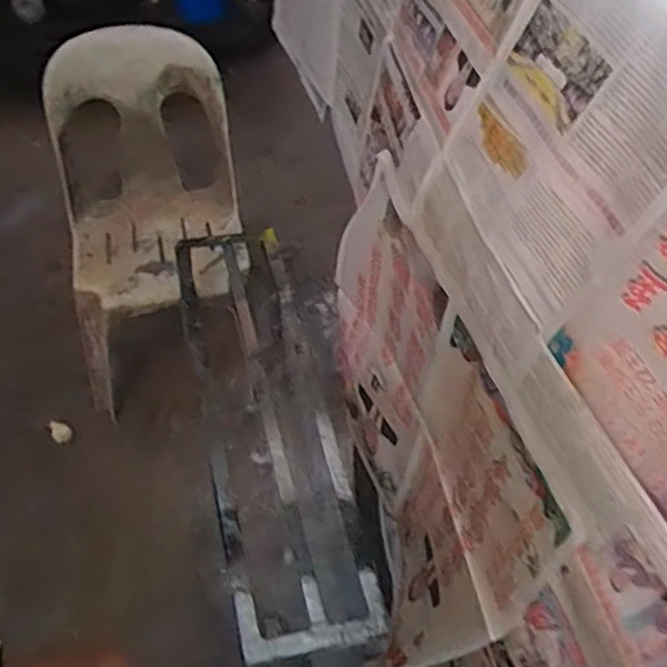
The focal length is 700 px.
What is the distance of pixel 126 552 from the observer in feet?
5.48

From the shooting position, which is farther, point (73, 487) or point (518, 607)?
point (73, 487)

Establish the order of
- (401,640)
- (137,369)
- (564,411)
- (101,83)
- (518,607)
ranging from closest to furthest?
1. (564,411)
2. (518,607)
3. (401,640)
4. (101,83)
5. (137,369)

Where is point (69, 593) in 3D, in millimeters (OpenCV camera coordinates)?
(-614, 606, 1629)

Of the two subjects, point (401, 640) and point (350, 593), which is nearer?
point (401, 640)

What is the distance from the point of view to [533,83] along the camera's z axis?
714 millimetres

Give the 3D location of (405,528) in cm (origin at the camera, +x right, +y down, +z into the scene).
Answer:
(12.2, 33.0, 118.5)

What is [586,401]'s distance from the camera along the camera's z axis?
641 mm

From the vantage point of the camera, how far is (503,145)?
2.467 feet

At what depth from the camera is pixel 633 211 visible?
60.8 centimetres

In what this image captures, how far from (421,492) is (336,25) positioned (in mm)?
901

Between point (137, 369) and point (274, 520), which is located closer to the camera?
point (274, 520)

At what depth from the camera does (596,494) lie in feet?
2.08

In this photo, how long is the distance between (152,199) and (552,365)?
130.9cm

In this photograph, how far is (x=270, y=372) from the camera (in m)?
1.89

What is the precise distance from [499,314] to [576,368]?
129 mm

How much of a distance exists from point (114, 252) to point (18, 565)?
0.78m

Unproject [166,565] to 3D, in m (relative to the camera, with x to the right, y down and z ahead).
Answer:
(-0.391, 0.545, 1.644)

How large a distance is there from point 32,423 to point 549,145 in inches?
60.53

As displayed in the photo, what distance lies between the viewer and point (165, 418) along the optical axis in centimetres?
183.5

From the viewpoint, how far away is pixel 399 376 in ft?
3.70

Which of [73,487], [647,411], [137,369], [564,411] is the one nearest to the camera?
[647,411]

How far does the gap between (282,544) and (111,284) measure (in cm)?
72.5
